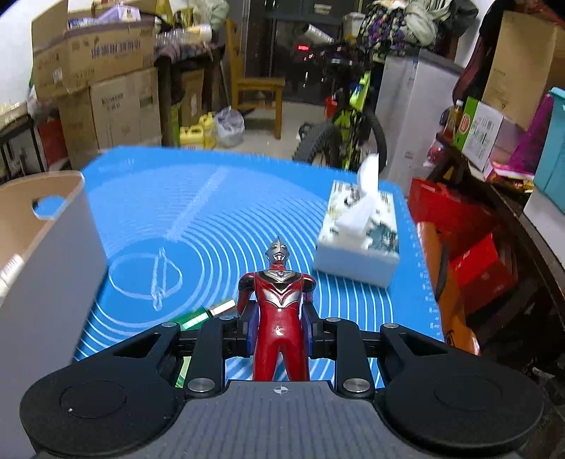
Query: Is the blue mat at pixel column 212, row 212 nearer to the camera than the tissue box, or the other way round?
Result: tissue box
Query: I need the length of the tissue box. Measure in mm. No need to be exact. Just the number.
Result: 126
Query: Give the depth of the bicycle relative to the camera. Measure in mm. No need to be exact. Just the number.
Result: 837
